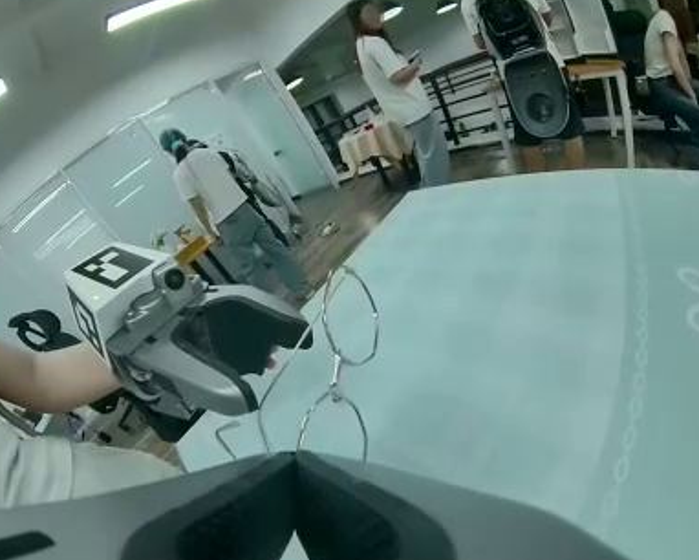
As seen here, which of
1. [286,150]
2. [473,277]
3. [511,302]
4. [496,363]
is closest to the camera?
[496,363]

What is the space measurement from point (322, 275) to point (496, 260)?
195.9 cm

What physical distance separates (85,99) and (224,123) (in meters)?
1.817

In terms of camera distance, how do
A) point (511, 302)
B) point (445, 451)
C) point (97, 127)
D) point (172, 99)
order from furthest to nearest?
point (172, 99)
point (97, 127)
point (511, 302)
point (445, 451)

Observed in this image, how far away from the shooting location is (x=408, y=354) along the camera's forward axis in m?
0.326

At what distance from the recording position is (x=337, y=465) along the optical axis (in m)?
0.087

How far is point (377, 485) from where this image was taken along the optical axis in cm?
7.0

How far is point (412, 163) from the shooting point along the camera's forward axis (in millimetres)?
3029

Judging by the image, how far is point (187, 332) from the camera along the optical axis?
0.182 metres

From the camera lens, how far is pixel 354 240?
2549mm

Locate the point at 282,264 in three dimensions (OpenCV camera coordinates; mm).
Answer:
(-498, -124, 2050)

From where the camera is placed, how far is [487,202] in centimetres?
52.6

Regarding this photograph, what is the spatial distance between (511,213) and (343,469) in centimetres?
50.8

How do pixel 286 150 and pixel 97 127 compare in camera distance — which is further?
pixel 286 150

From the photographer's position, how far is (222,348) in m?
0.213

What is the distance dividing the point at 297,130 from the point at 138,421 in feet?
14.207

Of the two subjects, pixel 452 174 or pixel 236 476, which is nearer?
pixel 236 476

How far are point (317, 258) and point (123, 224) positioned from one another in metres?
2.343

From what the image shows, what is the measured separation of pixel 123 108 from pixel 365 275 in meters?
3.925

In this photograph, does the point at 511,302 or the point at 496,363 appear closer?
the point at 496,363

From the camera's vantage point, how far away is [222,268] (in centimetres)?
261.2

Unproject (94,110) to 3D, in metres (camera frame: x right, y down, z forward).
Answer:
(-2.844, -2.166, 2.208)

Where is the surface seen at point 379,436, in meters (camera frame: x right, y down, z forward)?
(0.035, 0.155, 0.253)
